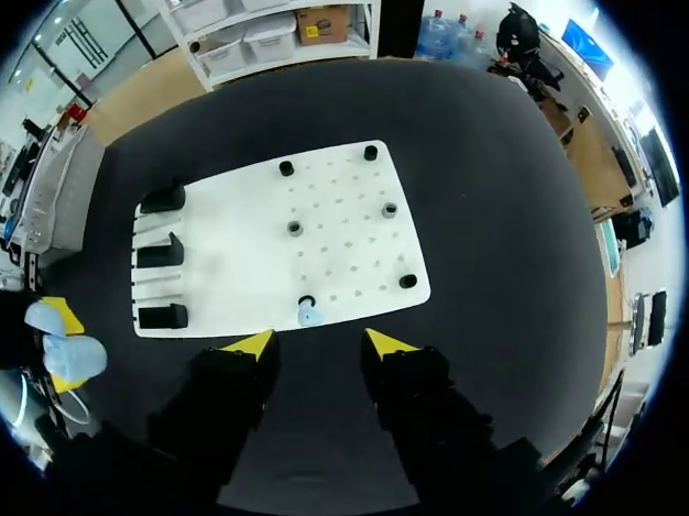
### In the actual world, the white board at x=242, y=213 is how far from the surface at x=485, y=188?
The white board at x=242, y=213 and the surface at x=485, y=188 sit about 24.7 centimetres from each other.

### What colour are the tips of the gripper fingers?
yellow

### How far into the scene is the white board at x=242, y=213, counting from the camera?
The white board at x=242, y=213 appears at a camera distance of 19.3 centimetres.

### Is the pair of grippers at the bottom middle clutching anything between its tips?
no, nothing

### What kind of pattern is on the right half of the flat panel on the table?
rows of small grey dots

